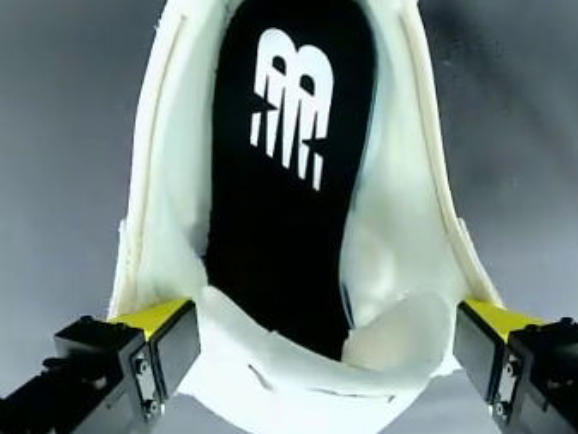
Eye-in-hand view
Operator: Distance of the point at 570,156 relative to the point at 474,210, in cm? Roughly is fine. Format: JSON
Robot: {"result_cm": 8}
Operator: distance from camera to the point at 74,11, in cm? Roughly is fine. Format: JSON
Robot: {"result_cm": 14}
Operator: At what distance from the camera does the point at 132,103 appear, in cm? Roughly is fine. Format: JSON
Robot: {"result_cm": 16}
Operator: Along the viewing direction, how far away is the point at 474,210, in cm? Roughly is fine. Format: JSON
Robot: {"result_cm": 19}
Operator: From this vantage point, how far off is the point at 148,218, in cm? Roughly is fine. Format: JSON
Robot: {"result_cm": 10}
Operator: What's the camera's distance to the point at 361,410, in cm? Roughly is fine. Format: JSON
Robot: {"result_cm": 12}
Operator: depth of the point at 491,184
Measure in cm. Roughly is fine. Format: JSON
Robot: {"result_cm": 18}
